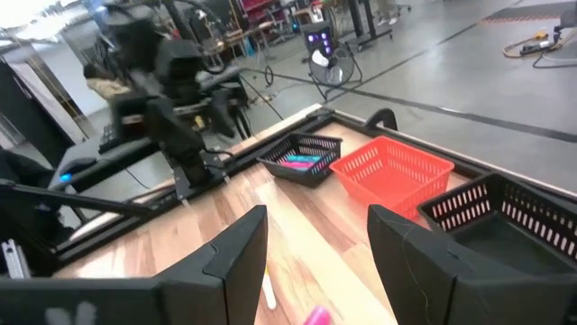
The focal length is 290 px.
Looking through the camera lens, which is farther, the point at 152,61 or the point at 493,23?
the point at 493,23

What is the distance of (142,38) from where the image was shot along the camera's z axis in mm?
401

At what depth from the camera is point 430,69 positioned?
3.034 metres

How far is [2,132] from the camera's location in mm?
3145

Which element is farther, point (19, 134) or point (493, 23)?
point (493, 23)

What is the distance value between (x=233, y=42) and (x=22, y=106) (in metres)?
2.774

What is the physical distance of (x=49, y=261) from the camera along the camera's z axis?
59.8cm

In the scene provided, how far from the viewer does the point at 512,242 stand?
32.3 centimetres

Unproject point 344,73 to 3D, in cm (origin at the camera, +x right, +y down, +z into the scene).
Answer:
(65.0, -105.6, 342.5)

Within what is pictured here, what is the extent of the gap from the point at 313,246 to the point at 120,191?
0.720m

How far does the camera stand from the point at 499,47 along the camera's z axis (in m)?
2.875

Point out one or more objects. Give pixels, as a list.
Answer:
- black basket [302,161]

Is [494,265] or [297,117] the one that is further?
[297,117]

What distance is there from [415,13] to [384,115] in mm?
5468

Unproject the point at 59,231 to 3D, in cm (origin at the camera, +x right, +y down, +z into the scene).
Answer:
(-52.5, 15.5, 66.2)

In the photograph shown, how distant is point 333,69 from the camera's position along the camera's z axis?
3.405 m

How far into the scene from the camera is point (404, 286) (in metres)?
0.079

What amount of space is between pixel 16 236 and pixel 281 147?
54.7cm
